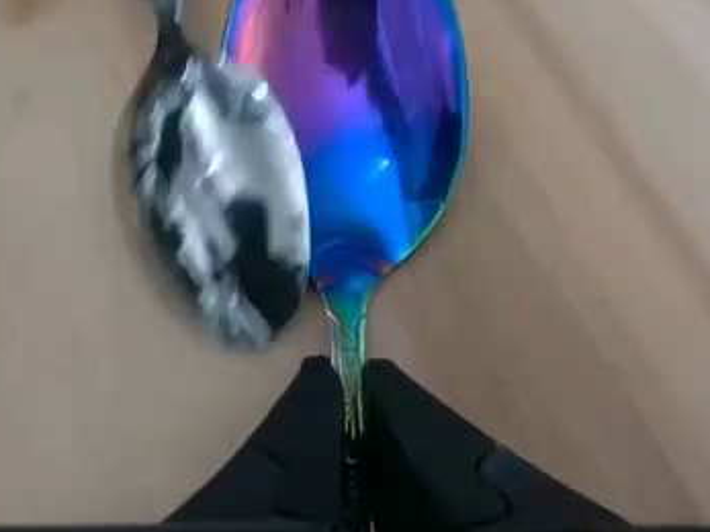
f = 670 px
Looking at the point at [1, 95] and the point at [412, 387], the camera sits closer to the point at [412, 387].
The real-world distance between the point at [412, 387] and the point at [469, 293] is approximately 0.023 m.
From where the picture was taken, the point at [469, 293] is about 0.110 m away.
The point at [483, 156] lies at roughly 0.117 m from the camera.
